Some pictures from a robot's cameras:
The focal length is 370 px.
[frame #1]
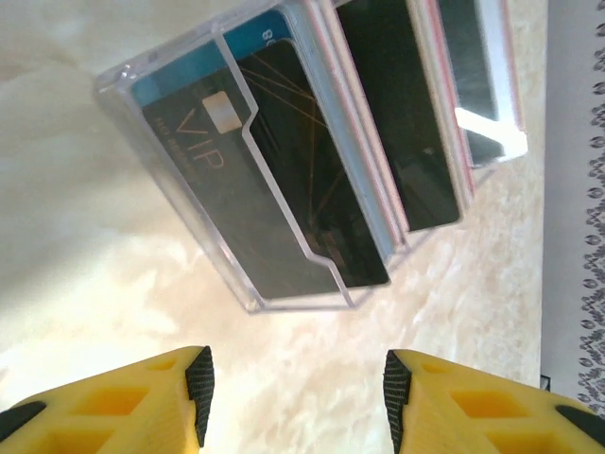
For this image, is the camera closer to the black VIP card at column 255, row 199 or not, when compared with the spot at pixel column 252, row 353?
Yep.

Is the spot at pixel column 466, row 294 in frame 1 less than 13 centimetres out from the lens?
Nope.

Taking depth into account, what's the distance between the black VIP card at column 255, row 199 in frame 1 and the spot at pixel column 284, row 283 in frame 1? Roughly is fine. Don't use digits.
Four centimetres.

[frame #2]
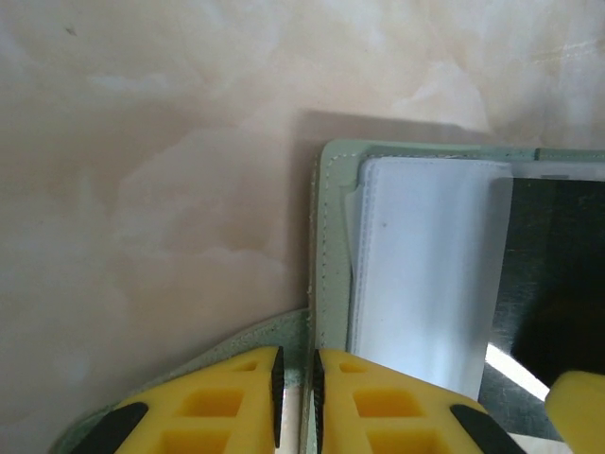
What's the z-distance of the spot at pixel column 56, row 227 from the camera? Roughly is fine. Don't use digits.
Seven centimetres.

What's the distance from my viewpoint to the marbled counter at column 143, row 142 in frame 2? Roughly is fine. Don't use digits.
Seven centimetres.

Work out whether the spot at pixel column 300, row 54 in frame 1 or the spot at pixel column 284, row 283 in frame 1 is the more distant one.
The spot at pixel column 284, row 283 in frame 1.

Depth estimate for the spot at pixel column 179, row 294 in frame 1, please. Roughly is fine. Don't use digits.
Fourteen centimetres.

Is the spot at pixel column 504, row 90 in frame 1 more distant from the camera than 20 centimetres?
Nope.

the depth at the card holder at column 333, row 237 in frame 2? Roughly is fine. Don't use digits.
Ten centimetres.

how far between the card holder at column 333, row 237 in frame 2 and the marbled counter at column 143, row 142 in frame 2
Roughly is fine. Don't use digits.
Five centimetres.

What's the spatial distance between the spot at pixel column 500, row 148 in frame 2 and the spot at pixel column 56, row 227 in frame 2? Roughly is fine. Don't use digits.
Thirteen centimetres.

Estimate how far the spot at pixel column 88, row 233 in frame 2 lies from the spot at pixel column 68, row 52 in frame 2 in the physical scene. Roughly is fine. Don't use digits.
Three centimetres.

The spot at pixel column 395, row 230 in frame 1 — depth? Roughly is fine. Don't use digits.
Thirteen centimetres.

